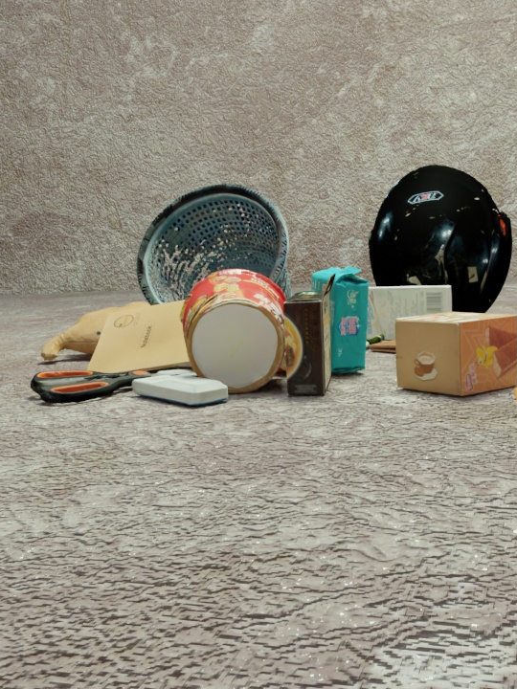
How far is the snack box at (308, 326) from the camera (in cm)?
98.3
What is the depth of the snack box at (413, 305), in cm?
139.1
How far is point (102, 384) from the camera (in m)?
1.021
